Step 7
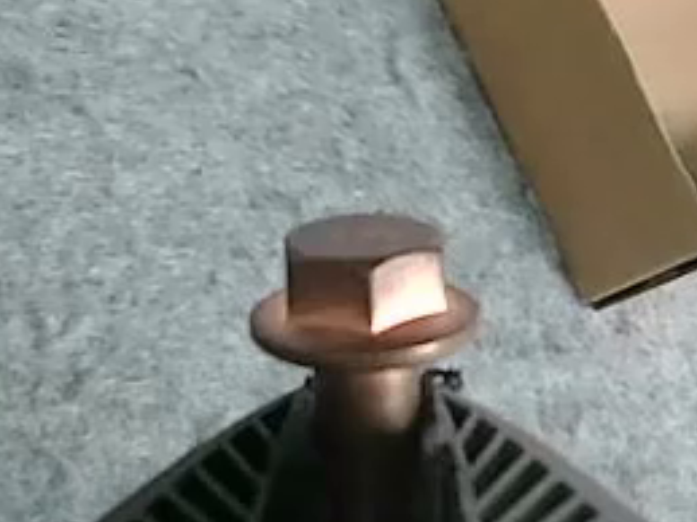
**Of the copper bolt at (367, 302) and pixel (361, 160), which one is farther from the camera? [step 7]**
Pixel (361, 160)

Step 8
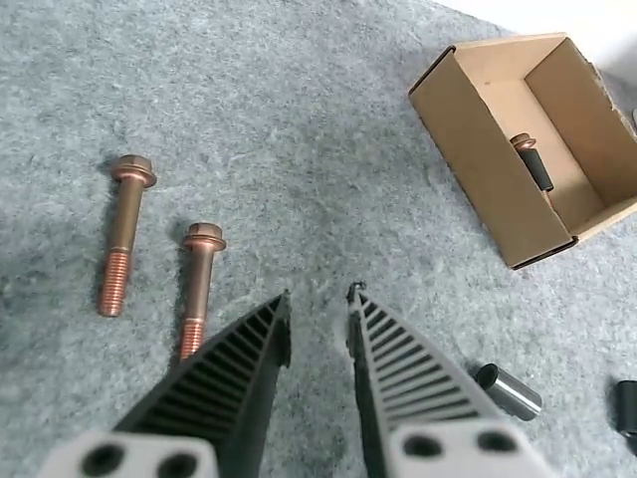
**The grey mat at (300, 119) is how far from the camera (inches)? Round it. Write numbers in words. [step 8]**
Eleven inches

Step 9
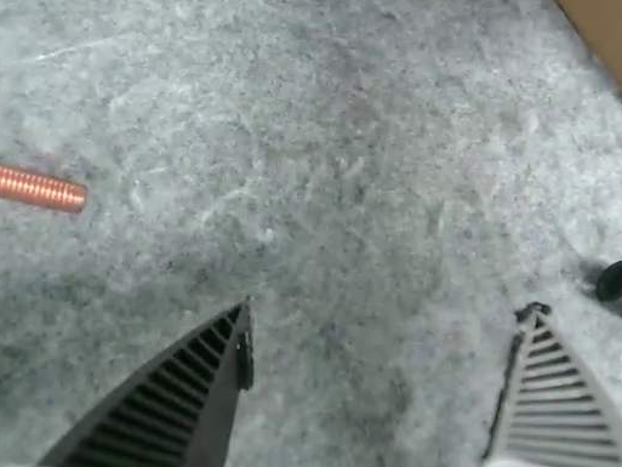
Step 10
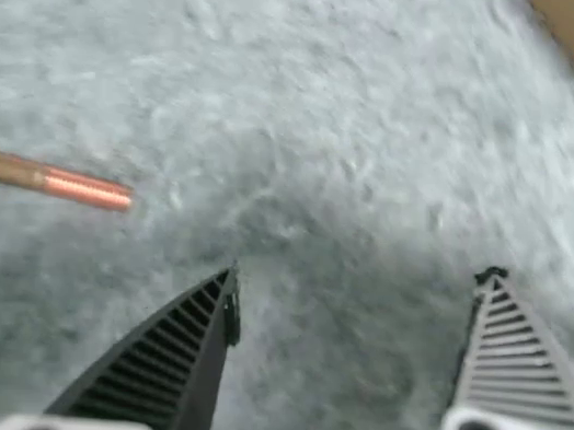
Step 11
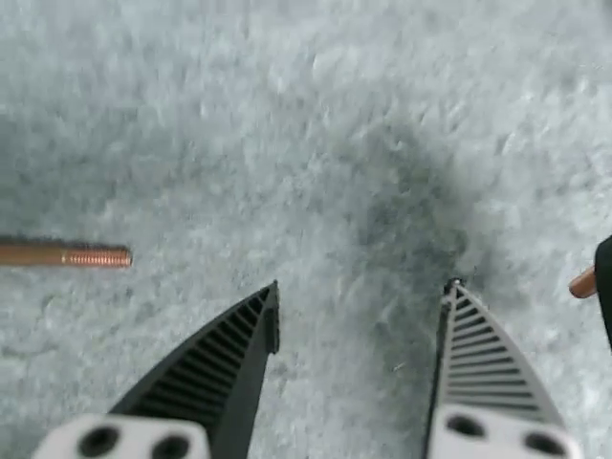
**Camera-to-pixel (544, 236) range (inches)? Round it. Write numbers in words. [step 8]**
Eleven inches

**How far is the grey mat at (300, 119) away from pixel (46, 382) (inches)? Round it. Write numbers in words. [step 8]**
Eight inches

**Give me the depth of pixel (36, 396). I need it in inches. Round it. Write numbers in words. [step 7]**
Ten inches

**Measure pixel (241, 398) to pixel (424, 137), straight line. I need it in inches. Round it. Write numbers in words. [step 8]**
Eleven inches

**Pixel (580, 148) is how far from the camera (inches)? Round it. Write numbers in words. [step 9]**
Nine inches

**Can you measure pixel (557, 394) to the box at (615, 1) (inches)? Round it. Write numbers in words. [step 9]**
Eight inches

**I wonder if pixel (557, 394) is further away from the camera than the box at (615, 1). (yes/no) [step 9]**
No

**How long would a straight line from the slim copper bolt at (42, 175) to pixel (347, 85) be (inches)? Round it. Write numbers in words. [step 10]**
Five inches

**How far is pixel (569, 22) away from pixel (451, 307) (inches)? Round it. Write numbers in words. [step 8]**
Fourteen inches

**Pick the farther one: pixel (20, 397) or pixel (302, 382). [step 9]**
Pixel (302, 382)

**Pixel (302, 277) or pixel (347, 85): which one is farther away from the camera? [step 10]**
Pixel (347, 85)

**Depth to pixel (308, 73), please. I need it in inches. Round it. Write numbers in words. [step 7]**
Twelve inches

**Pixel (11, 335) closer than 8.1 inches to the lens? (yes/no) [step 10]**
Yes

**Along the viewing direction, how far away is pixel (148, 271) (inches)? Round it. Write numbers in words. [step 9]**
Seven inches

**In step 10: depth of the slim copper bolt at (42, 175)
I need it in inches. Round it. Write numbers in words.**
Six inches

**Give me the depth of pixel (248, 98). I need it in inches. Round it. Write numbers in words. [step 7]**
Twelve inches

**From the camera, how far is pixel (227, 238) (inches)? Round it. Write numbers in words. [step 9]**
Seven inches

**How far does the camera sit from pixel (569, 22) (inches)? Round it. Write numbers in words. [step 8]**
Eighteen inches

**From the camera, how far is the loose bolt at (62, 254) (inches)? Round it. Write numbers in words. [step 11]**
Eight inches

